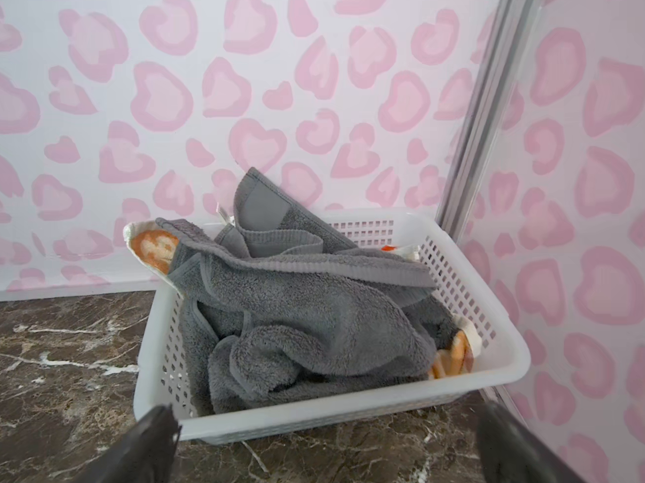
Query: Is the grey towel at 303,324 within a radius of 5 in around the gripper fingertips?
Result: Nope
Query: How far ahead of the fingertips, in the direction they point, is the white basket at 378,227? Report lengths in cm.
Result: 38.0 cm.
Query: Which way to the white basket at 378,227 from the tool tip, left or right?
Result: Right, that's it.
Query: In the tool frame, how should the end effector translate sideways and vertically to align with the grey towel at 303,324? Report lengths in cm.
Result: In the gripper frame, pointing the fingers straight at the grey towel at 303,324 calls for a shift of 1.7 cm to the left and 11.5 cm down.
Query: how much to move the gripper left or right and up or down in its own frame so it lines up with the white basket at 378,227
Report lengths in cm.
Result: It's 8.5 cm to the right and 12.6 cm down in the gripper's frame.
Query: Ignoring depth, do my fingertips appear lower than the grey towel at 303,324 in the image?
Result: Yep.
